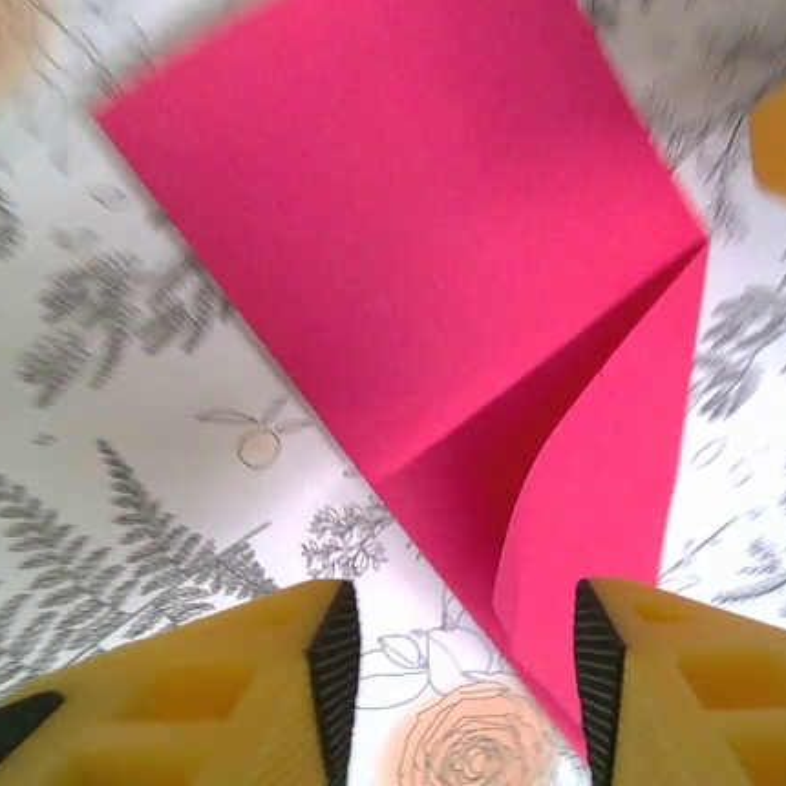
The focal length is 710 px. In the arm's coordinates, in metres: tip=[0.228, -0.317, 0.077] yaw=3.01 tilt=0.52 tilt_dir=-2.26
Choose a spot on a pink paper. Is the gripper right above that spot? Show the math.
Pink paper: at (404, 163)
Spot straight below the gripper: (380, 502)
Error right in the picture ≈ 0.006 m
Error up in the picture ≈ 0.073 m
Picture right, in the arm's axes = (cos(yaw), sin(yaw)) = (cos(3.01), sin(3.01)) = (-0.991, 0.131)
Picture up, in the arm's axes = (-sin(yaw), cos(yaw)) = (-0.131, -0.991)
Move = error right * picture right + error up * picture up = 0.006 * (-0.991, 0.131) + 0.073 * (-0.131, -0.991) = (-0.016, -0.072) m
Target = tip + move = (0.228, -0.317) + (-0.016, -0.072) = (0.212, -0.389) m
Length of the move = sqrt((-0.016)^2 + (-0.072)^2) = 0.074 m
Lined up (within 0.02 m)? 0.074 >= 0.02, so no
